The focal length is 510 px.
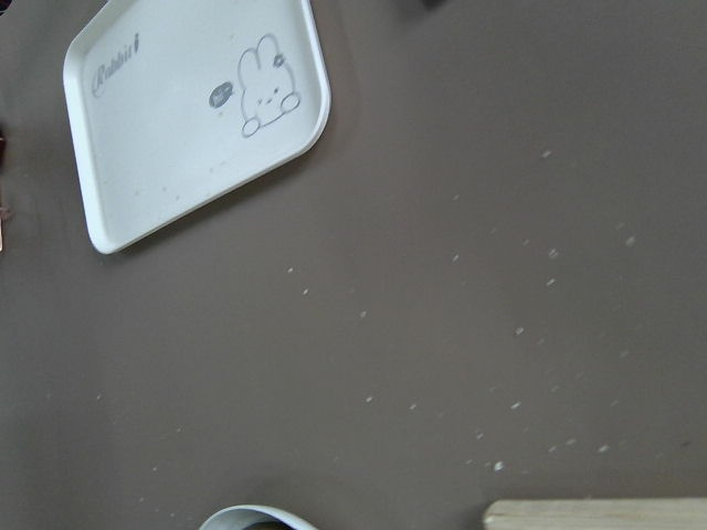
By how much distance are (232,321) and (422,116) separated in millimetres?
217

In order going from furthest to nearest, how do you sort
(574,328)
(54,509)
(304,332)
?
(54,509) → (304,332) → (574,328)

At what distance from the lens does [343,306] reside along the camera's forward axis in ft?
1.126

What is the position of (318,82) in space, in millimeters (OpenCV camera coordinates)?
(-24, -121, 340)

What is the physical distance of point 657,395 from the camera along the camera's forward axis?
9.40 inches

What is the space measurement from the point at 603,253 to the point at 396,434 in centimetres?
16.4

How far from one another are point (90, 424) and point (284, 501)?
0.276 metres

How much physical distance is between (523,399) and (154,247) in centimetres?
34.3

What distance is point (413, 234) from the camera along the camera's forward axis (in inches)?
12.24

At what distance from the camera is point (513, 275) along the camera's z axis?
10.90 inches

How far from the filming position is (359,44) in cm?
33.0

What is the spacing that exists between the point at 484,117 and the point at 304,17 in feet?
0.488

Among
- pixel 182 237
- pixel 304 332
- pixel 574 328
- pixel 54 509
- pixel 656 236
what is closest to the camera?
pixel 656 236

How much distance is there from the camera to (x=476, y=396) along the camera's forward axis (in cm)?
29.1

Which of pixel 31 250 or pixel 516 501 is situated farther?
pixel 31 250

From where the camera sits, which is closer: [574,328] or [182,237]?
[574,328]

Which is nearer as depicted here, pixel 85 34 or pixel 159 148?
pixel 159 148

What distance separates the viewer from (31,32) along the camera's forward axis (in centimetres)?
59.8

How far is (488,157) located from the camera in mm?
283

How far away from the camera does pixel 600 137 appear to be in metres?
0.250

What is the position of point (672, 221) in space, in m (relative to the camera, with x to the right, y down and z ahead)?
(0.146, -0.019, 0.234)

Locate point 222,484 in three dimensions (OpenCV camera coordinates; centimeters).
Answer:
(-10.8, 18.1, 41.8)

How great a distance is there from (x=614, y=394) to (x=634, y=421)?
0.57 inches
